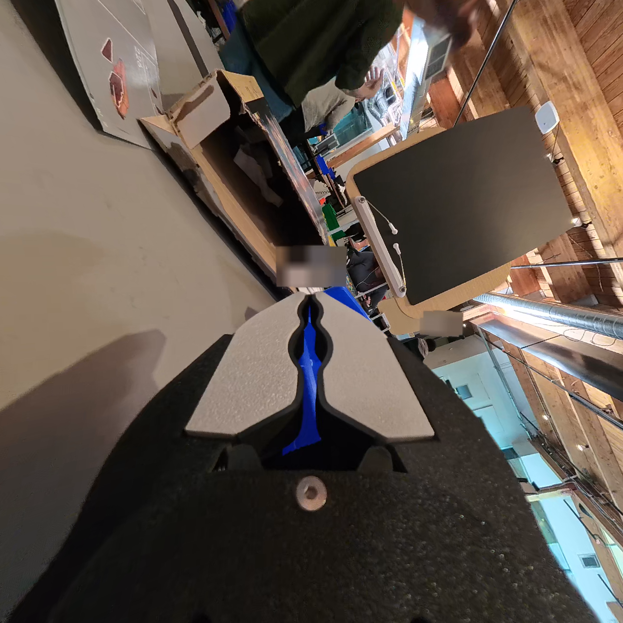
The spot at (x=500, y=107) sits 368.5 cm from the camera.
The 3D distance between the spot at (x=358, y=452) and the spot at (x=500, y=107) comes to 535.1 cm.
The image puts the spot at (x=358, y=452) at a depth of 7.0 cm.
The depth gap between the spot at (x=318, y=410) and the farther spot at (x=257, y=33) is 98.2 cm.
